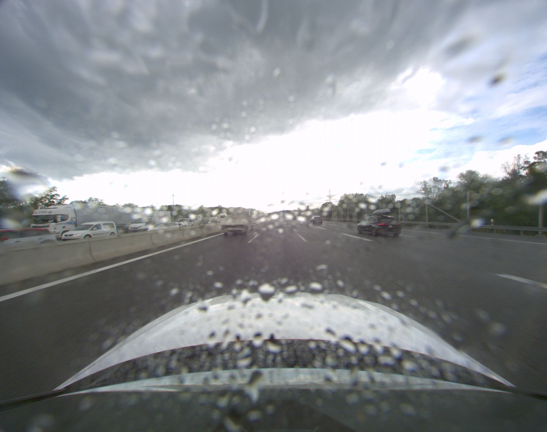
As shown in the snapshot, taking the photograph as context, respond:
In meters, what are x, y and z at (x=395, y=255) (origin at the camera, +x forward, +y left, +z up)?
(7.33, -4.22, -1.46)

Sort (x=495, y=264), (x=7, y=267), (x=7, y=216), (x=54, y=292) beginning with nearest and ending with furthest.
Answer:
(x=54, y=292), (x=7, y=267), (x=495, y=264), (x=7, y=216)

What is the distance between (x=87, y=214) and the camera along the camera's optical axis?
26.4 m

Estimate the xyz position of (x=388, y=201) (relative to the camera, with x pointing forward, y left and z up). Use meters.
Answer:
(78.93, -42.94, 4.85)

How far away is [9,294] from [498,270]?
11366mm

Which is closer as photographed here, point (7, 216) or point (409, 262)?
point (409, 262)

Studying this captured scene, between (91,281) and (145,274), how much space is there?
44.4 inches

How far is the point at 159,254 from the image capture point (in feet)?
28.7

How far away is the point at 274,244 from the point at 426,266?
22.8 ft

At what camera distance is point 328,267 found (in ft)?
19.6

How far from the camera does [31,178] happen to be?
54.0 meters

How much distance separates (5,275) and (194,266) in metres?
4.27

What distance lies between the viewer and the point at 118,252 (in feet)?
27.7

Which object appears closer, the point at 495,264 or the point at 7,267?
the point at 7,267

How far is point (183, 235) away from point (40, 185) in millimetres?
69543

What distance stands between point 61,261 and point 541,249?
17.8 m

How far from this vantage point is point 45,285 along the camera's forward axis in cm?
483

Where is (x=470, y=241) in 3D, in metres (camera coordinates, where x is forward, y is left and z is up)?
(11.01, -10.37, -1.41)

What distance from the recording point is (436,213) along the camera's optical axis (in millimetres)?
56031

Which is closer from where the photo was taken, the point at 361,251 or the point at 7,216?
the point at 361,251

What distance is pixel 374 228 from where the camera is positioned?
14502 mm

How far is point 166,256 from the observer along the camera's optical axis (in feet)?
26.8

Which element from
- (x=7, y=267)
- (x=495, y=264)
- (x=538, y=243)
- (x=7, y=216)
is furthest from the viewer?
(x=7, y=216)
